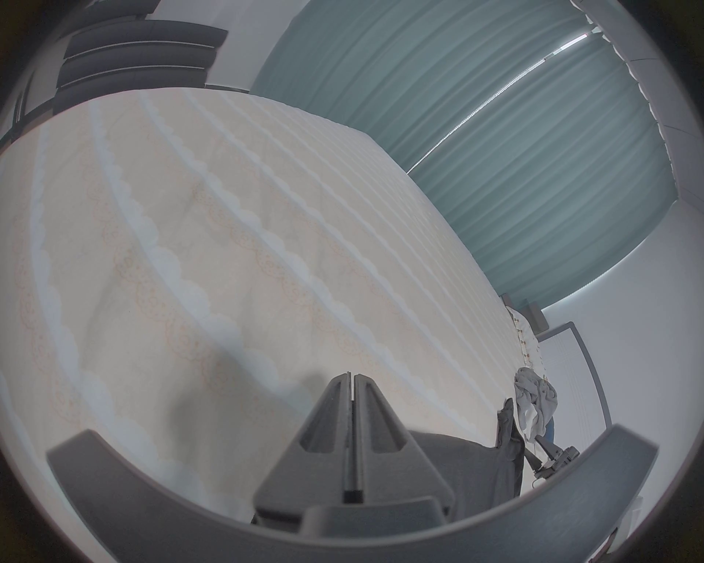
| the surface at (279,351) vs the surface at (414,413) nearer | surface at (279,351) |
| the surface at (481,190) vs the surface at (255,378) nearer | surface at (255,378) |
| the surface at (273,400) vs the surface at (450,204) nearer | surface at (273,400) |
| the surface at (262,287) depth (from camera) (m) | 0.129 |
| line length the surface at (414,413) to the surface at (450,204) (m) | 1.413 |
